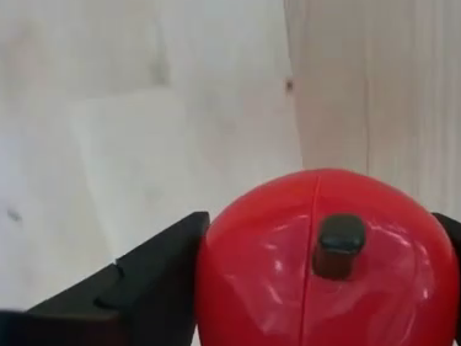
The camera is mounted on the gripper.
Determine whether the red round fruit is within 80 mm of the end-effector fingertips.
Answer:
yes
